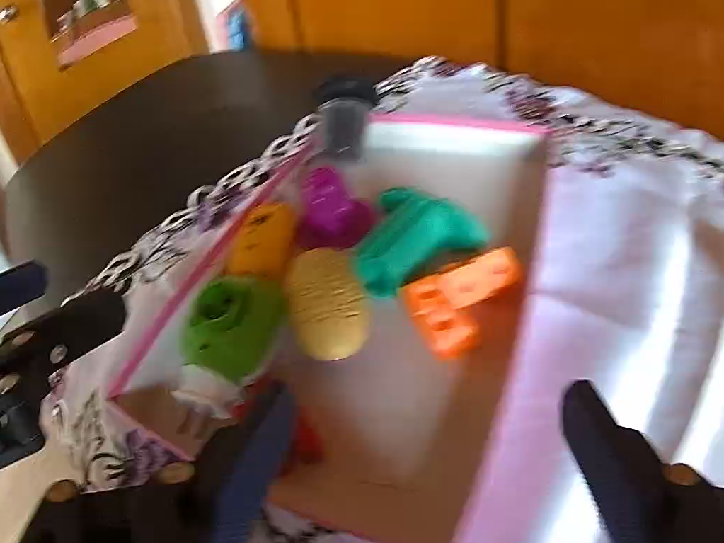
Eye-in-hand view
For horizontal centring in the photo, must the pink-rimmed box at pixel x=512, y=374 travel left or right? left
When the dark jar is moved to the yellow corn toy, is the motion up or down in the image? down
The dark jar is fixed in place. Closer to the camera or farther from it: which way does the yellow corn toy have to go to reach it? farther
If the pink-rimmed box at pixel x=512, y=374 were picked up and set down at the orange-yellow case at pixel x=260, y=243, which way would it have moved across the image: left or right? left
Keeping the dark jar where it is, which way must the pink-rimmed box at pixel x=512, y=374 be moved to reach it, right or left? left
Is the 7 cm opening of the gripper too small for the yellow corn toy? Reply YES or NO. NO
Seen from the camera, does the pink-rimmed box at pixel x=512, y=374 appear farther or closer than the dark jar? closer
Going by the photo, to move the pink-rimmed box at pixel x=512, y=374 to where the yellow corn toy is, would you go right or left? left
